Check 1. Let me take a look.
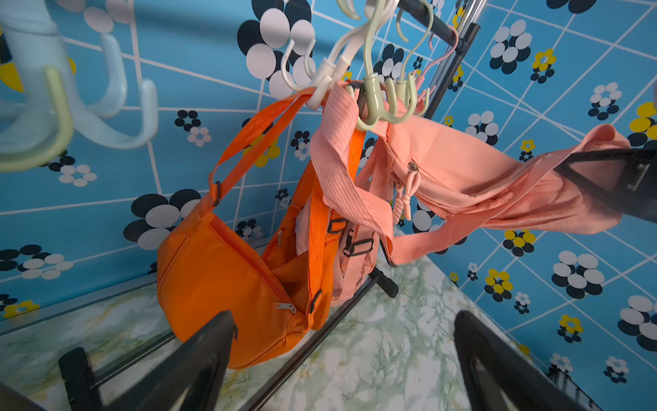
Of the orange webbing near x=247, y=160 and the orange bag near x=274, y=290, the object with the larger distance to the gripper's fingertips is the orange bag.
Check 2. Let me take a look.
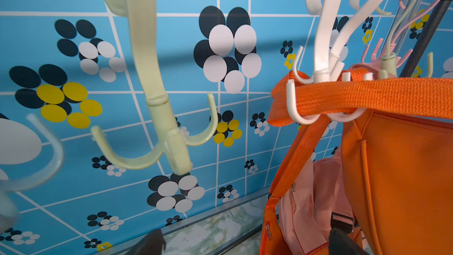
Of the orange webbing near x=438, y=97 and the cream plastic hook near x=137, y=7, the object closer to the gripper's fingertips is the cream plastic hook.
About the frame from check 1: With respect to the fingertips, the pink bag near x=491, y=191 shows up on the right side of the frame.
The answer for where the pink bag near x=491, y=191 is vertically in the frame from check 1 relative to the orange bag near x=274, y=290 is up.
